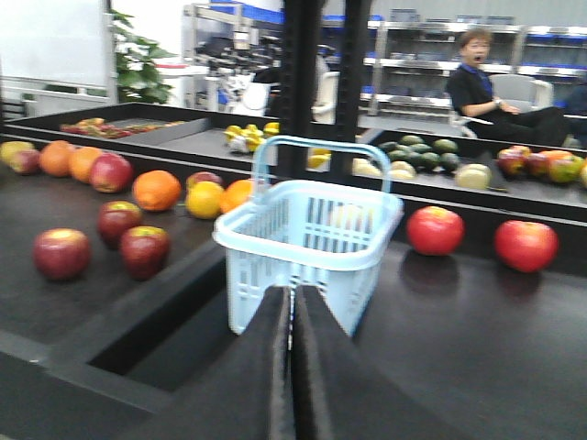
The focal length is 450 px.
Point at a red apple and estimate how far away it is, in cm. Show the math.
Position in the image: (61, 247)
Edge pixels: (61, 228), (61, 280)
Size in the image = 280 - 228 = 52 px
Actual size ≈ 7.7 cm
Depth = focal length * actual size / size in the image = 450 * 7.7 / 52 = 66.6 cm
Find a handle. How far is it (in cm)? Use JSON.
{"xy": [382, 156], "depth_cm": 55.2}
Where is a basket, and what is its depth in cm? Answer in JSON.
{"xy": [321, 234], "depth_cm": 75.8}
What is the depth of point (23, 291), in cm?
66.0
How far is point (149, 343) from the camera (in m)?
0.52
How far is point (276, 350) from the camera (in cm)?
8.4
